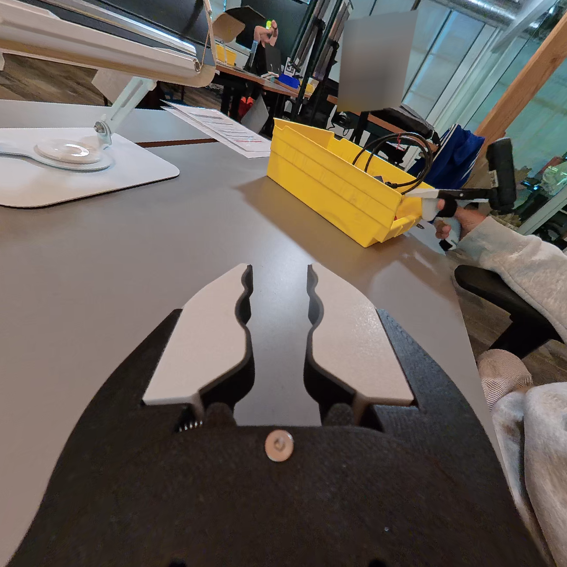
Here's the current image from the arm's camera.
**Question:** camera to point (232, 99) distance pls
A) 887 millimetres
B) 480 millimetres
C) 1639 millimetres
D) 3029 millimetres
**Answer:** D) 3029 millimetres

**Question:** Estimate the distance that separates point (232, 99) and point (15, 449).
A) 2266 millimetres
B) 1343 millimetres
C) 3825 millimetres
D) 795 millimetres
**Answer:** C) 3825 millimetres

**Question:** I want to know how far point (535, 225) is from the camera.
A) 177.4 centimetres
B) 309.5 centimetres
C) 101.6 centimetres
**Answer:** B) 309.5 centimetres

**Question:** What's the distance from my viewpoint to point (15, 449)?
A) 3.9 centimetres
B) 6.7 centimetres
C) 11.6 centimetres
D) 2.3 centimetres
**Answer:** C) 11.6 centimetres

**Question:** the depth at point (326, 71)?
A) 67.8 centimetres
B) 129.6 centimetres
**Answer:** B) 129.6 centimetres

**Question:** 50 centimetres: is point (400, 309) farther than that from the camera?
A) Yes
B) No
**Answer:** B) No

